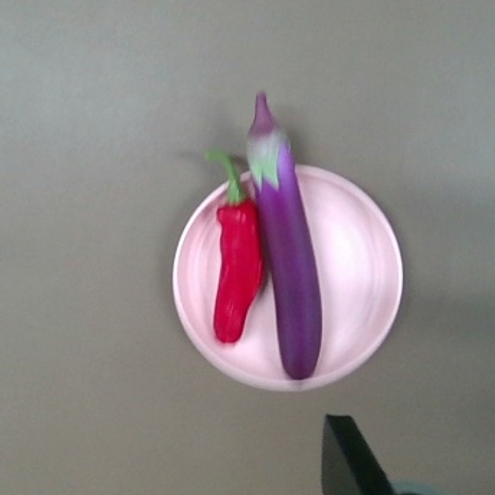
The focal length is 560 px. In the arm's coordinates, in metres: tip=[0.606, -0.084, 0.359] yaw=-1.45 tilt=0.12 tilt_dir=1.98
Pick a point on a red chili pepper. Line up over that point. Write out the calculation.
Red chili pepper: at (239, 243)
Where the gripper would land: (227, 262)
Offset right in the picture ≈ 0.011 m
Offset up in the picture ≈ 0.016 m
Picture right, in the arm's axes = (cos(yaw), sin(yaw)) = (cos(-1.45), sin(-1.45)) = (0.121, -0.993)
Picture up, in the arm's axes = (-sin(yaw), cos(yaw)) = (0.993, 0.121)
Move = offset right * picture right + offset up * picture up = 0.011 * (0.121, -0.993) + 0.016 * (0.993, 0.121) = (0.017, -0.009) m
New position = tip + move = (0.606, -0.084) + (0.017, -0.009) = (0.623, -0.093) m
Distance to move = sqrt(0.017^2 + (-0.009)^2) = 0.019 m
Lined up to begin with (within 0.02 m)? 0.019 < 0.02, so yes
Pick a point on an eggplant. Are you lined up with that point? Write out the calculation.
Eggplant: at (284, 223)
Where the gripper would land: (227, 262)
Offset right in the picture ≈ 0.048 m
Offset up in the picture ≈ 0.035 m
Picture right, in the arm's axes = (cos(yaw), sin(yaw)) = (cos(-1.45), sin(-1.45)) = (0.121, -0.993)
Picture up, in the arm's axes = (-sin(yaw), cos(yaw)) = (0.993, 0.121)
Move = offset right * picture right + offset up * picture up = 0.048 * (0.121, -0.993) + 0.035 * (0.993, 0.121) = (0.041, -0.043) m
New position = tip + move = (0.606, -0.084) + (0.041, -0.043) = (0.647, -0.127) m
Distance to move = sqrt(0.041^2 + (-0.043)^2) = 0.059 m
Lined up (within 0.02 m)? 0.059 >= 0.02, so no
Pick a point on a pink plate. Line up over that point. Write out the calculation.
Pink plate: at (357, 255)
Where the gripper would land: (227, 262)
Offset right in the picture ≈ 0.114 m
Offset up in the picture ≈ 0.001 m
Picture right, in the arm's axes = (cos(yaw), sin(yaw)) = (cos(-1.45), sin(-1.45)) = (0.121, -0.993)
Picture up, in the arm's axes = (-sin(yaw), cos(yaw)) = (0.993, 0.121)
Move = offset right * picture right + offset up * picture up = 0.114 * (0.121, -0.993) + 0.001 * (0.993, 0.121) = (0.015, -0.113) m
New position = tip + move = (0.606, -0.084) + (0.015, -0.113) = (0.621, -0.197) m
Distance to move = sqrt(0.015^2 + (-0.113)^2) = 0.114 m
Lined up to begin with (within 0.02 m)? 0.114 >= 0.02, so no
